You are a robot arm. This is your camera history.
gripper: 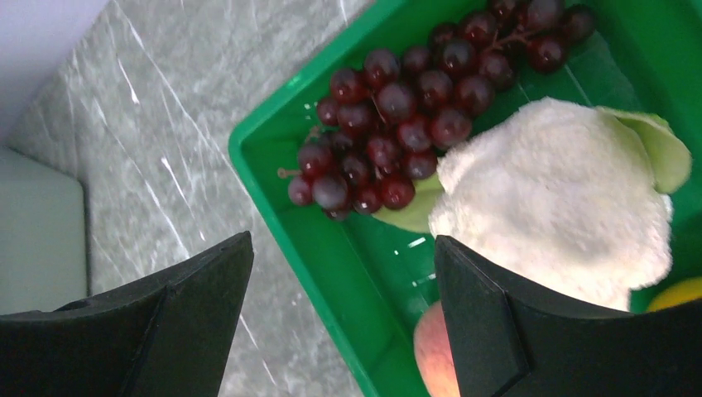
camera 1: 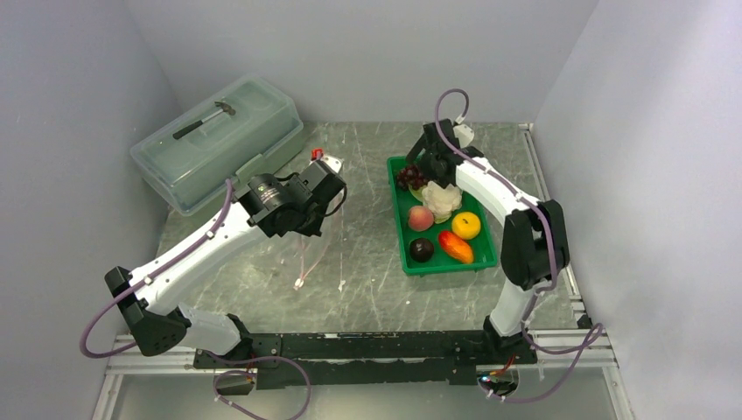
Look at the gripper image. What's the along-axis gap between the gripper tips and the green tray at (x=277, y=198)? 2.9 in
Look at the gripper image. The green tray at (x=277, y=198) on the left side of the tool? Yes
